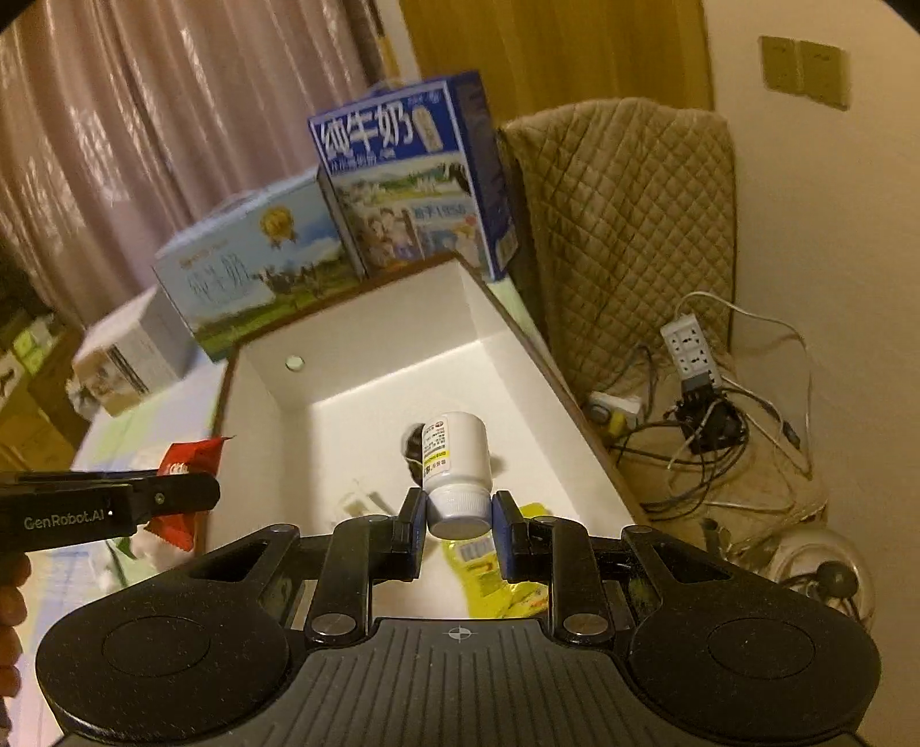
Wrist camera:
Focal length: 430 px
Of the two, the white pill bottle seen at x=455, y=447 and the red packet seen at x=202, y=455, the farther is the red packet.
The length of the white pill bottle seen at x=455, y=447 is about four centimetres.
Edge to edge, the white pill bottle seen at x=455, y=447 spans two centimetres.
